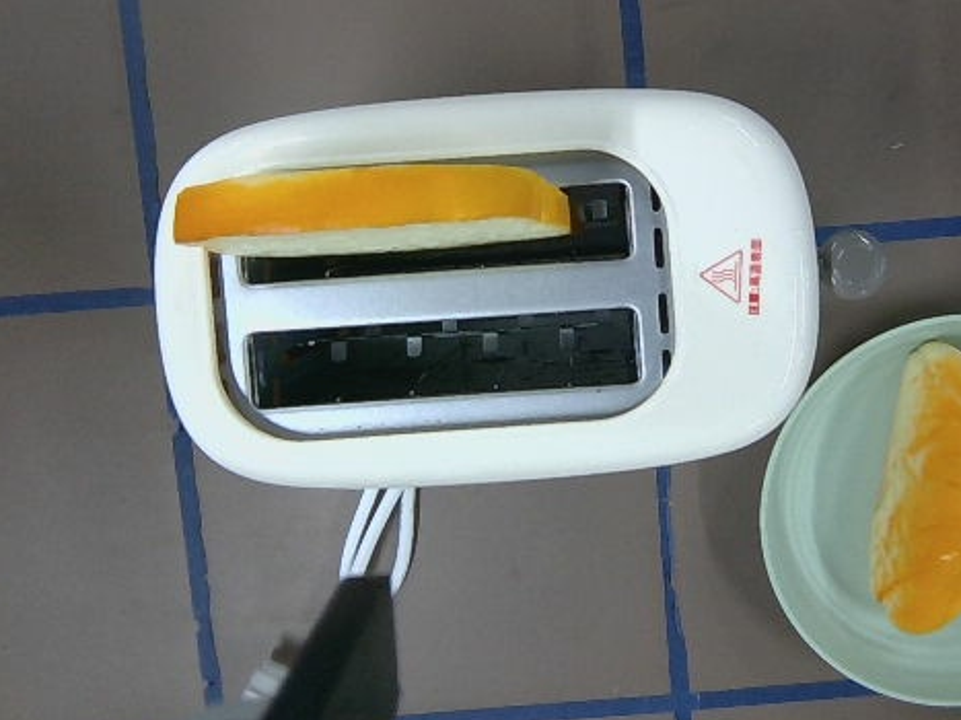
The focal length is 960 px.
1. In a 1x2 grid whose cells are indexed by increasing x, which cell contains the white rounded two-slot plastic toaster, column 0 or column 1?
column 1
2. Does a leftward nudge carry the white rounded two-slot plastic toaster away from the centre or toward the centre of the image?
toward the centre
